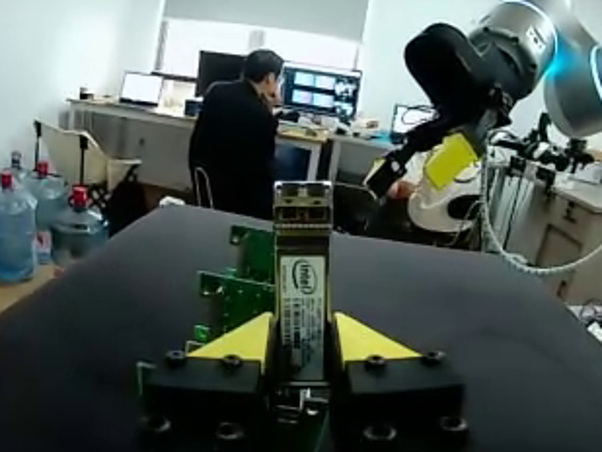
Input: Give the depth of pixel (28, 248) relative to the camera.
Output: 1537 mm
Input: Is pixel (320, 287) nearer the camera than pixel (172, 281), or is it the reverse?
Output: pixel (320, 287)
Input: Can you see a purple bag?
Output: no
